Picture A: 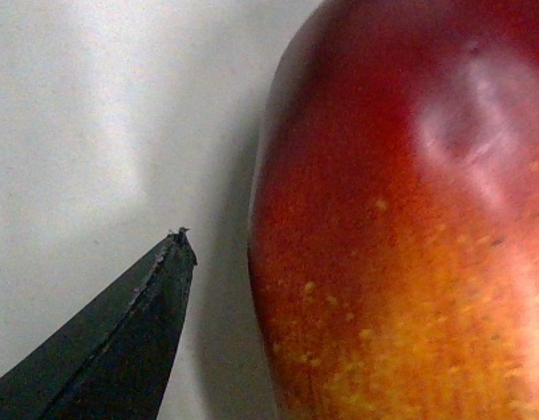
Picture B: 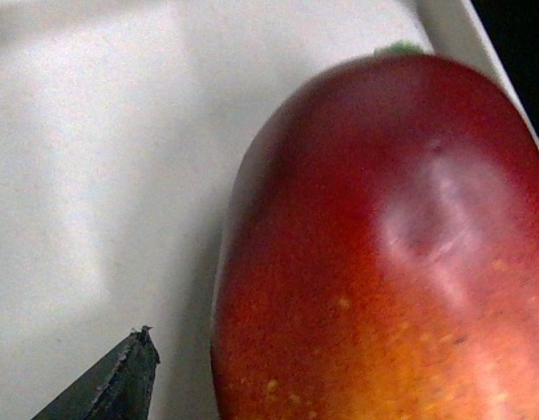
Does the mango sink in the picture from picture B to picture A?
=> no
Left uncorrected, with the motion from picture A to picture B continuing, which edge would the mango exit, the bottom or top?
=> bottom
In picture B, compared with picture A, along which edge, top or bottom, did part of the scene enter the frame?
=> top
